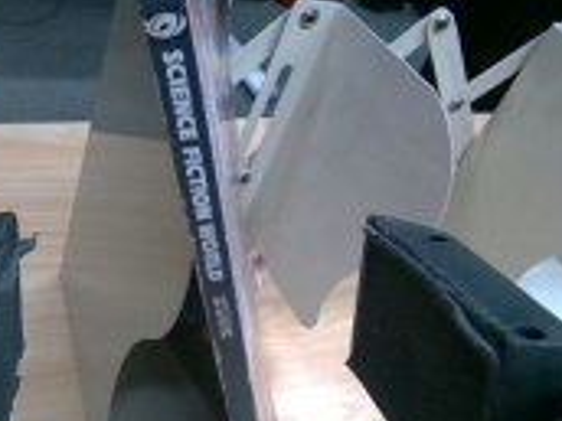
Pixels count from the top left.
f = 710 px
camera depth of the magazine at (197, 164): 0.108 m
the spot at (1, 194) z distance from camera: 0.376 m
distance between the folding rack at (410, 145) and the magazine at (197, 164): 0.194 m
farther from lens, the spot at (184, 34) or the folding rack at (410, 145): The folding rack at (410, 145)
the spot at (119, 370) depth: 0.241 m
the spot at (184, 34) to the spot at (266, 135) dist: 0.261 m
